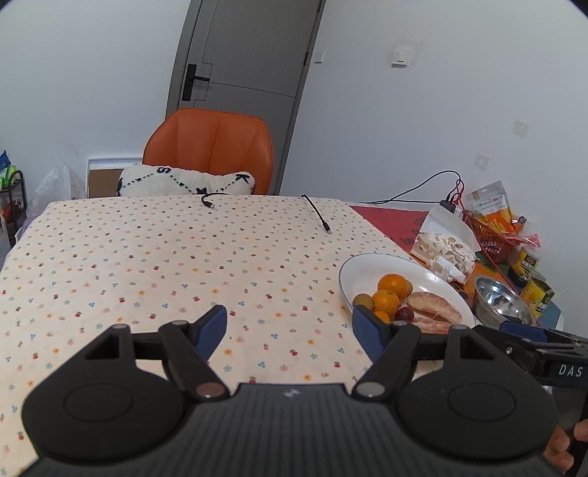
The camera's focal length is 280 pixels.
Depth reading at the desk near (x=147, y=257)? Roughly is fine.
34 cm.
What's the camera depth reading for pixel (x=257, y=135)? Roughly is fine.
92 cm.
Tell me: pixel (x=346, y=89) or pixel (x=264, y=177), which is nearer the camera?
Pixel (x=264, y=177).
